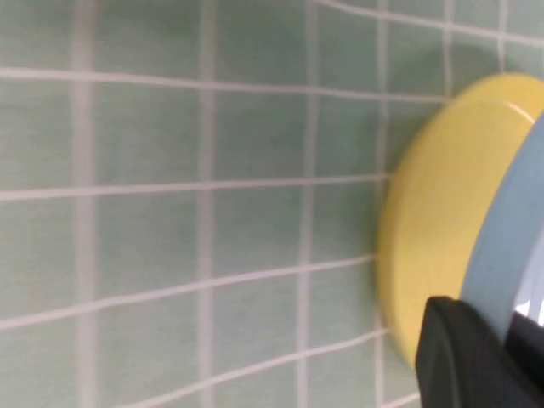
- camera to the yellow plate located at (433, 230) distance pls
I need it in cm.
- It's roughly 28.7 centimeters from the lens.
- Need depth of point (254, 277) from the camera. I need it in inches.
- The depth is 9.5 inches.
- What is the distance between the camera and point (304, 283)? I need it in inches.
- Around 10.1 inches.
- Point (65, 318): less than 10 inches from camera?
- Yes.
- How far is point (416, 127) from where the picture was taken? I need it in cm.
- About 28.4 centimeters.
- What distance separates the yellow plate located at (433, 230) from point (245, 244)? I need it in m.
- They're about 0.113 meters apart.
